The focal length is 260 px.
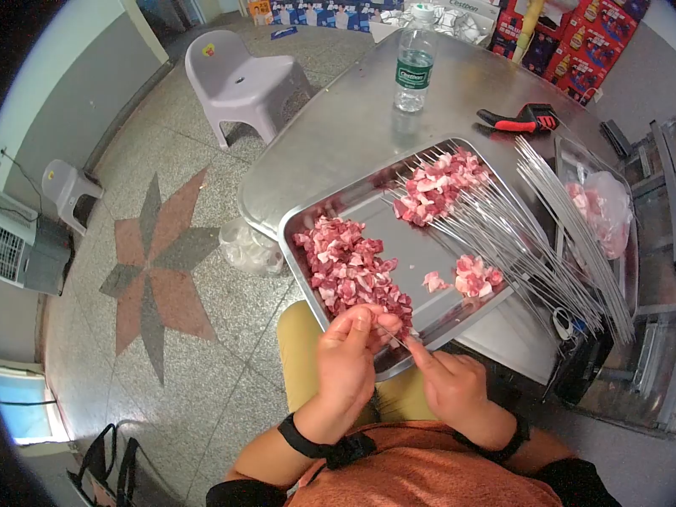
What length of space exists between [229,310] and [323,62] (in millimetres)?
1503

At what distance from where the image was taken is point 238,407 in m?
0.84

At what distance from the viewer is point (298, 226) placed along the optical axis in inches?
15.85

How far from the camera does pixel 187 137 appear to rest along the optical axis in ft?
4.09

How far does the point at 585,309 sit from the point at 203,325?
115.1 centimetres

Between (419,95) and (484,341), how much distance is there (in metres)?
0.48

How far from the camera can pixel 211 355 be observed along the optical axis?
901mm

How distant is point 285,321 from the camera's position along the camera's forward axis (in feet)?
1.62

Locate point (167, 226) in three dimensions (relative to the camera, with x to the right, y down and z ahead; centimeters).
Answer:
(-84.1, -13.4, 106.5)

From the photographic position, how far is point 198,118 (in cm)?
127.4

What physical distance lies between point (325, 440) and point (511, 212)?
40.0cm

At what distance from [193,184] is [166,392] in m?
1.01

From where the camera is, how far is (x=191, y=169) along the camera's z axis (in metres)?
1.17

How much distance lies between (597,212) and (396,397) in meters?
0.48

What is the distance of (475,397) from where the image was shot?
8.20 inches

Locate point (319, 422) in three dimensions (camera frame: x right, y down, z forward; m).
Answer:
(-0.024, 0.171, 0.224)

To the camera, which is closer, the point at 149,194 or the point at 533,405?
the point at 533,405

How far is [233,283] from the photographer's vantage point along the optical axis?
955 millimetres

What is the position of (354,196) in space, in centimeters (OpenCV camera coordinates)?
(2.6, -9.2, 41.8)
